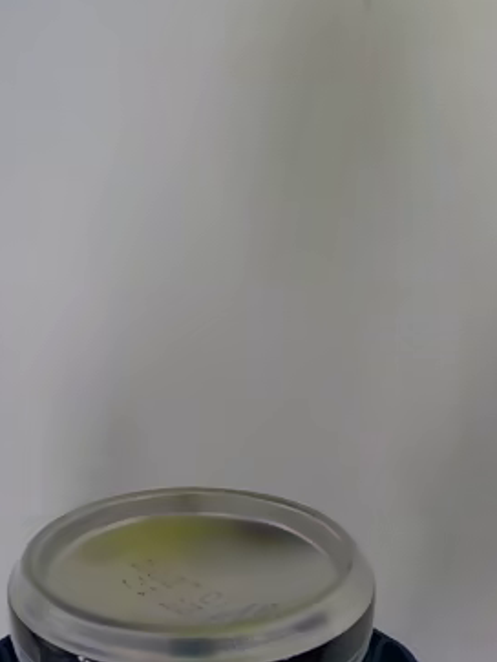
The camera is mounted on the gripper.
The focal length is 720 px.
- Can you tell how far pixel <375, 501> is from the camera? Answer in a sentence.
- From the lens, pixel <375, 501> is about 6.9 in away.
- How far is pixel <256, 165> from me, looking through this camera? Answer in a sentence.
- From the look of it, pixel <256, 165> is 7.5 in from the camera.
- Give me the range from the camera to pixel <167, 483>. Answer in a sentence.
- Pixel <167, 483> sits 7.3 in from the camera.
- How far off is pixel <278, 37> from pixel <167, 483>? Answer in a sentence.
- The distance of pixel <167, 483> from pixel <278, 37> is about 4.7 in.
